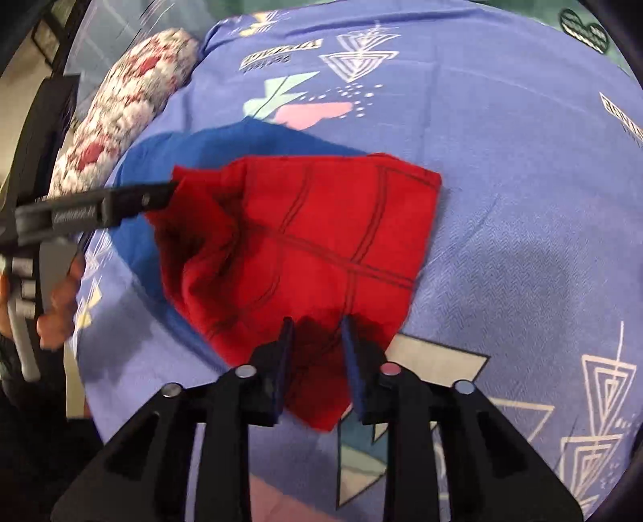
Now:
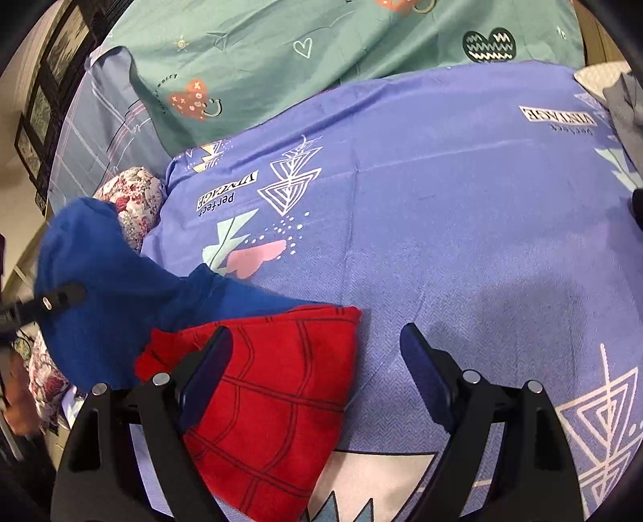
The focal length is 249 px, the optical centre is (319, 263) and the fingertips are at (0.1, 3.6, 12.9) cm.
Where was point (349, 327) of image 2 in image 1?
[430, 192]
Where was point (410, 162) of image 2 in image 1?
[493, 79]
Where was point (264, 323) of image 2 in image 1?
[335, 161]
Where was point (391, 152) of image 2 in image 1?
[474, 64]
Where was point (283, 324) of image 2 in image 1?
[357, 166]
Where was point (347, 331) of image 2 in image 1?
[428, 195]
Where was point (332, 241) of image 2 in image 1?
[407, 115]
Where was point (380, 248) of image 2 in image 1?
[459, 137]
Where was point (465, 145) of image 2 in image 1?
[546, 92]
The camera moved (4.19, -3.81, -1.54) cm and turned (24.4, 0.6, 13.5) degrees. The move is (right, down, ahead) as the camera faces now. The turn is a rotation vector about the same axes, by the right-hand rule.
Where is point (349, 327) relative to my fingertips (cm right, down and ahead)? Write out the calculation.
Same point in image 1: (430, 192)
Lens distortion: too large to triangulate
Depth by eye ~ 16.3 cm
Right of the camera = (x - centre x) * depth / focal length = (349 - 319) * 16.3 / 249 = 2.0 cm
Down from the camera = (y - centre y) * depth / focal length = (327 - 263) * 16.3 / 249 = 4.2 cm
From the fingertips = (right, down, depth) - fingertips = (2.0, 4.2, 16.3) - (0.1, 3.6, 12.9) = (1.9, 0.6, 3.4) cm
Between the fingers? no
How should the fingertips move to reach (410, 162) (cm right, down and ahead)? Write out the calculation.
Same point in image 1: (493, 79)
Lens distortion: too large to triangulate
Depth by eye ~ 25.9 cm
Right of the camera ~ 10.6 cm
Down from the camera ~ -11.8 cm
From the fingertips = (right, down, depth) - fingertips = (10.6, -11.8, 25.9) - (0.1, 3.6, 12.9) = (10.5, -15.4, 13.0) cm
Between the fingers? no
